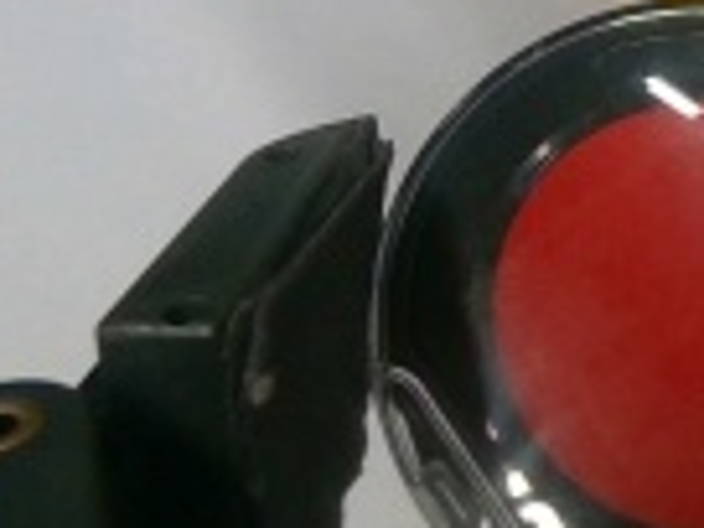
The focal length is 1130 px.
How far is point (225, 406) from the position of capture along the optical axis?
0.07 meters

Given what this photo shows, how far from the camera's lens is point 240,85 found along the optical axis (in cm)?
35.2

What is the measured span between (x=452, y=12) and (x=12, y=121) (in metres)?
0.13

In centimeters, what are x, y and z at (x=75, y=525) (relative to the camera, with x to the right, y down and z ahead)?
(-1.3, 1.3, 6.3)

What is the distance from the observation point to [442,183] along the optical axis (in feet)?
0.29

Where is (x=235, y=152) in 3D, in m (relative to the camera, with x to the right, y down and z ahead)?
(-0.032, -0.033, 0.344)

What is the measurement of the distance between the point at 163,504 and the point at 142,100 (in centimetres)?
29.1

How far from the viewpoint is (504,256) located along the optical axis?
0.278 feet

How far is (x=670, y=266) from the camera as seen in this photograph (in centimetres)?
8.1

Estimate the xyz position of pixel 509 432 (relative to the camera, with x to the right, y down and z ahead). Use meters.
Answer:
(0.011, 0.012, 0.080)

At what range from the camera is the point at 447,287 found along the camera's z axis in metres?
0.09

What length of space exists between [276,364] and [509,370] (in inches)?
0.67

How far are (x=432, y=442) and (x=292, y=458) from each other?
1.0 cm

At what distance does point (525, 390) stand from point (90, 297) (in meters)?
0.26

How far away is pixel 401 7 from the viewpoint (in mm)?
358

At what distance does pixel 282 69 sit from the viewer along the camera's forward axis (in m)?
0.35

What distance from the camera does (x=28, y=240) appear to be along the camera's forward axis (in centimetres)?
34.0
